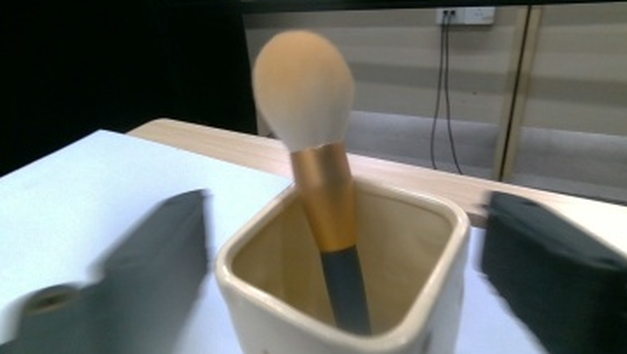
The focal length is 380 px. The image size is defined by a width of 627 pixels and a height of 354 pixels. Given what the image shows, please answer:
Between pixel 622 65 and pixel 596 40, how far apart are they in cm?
9.9

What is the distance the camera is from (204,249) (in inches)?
3.35

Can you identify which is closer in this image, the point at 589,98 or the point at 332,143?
the point at 332,143

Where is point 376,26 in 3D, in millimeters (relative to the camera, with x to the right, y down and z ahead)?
(222, -532, 1354)

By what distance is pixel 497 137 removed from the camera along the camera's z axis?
1353 mm

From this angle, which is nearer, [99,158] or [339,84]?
[339,84]

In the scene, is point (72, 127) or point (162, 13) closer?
point (72, 127)

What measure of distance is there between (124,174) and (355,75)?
1179 millimetres

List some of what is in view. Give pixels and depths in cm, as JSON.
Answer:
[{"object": "brush", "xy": [316, 155], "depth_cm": 15.9}]

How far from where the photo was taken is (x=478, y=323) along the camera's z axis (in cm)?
22.5

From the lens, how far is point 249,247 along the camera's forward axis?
154mm

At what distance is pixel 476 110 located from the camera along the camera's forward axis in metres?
1.332

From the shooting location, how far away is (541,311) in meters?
0.073

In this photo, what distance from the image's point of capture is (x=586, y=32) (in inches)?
42.32

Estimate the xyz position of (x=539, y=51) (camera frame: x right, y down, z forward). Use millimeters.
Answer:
(686, -382, 1156)

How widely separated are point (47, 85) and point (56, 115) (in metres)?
0.088

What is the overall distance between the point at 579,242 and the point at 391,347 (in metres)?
0.058

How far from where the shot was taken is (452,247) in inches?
5.28
